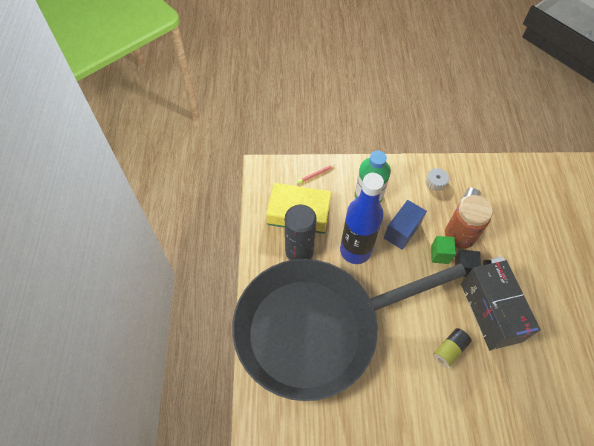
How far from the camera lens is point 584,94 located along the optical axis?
6.571ft

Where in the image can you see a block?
(442, 250)

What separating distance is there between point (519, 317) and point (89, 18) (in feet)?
4.71

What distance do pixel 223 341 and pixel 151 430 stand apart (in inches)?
12.14

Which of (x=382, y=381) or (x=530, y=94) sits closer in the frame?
(x=382, y=381)

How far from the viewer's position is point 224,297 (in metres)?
1.57

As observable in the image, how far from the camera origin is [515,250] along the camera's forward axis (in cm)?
94.6

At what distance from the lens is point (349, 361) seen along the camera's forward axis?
2.748ft

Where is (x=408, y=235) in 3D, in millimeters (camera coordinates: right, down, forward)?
(201, 22, 901)

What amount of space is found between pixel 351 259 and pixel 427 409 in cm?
28.1

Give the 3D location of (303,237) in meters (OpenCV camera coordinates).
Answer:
(0.010, 0.024, 0.829)

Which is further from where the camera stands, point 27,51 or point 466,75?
point 466,75

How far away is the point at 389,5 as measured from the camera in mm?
2253

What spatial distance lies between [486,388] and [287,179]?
1.728 ft

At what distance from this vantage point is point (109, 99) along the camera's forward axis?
196.6 cm

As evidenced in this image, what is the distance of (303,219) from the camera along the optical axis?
0.82 m

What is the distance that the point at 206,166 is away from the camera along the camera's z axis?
71.41 inches

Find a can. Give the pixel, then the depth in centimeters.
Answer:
[300,232], 81.3 centimeters

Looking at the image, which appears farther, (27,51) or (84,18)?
(84,18)
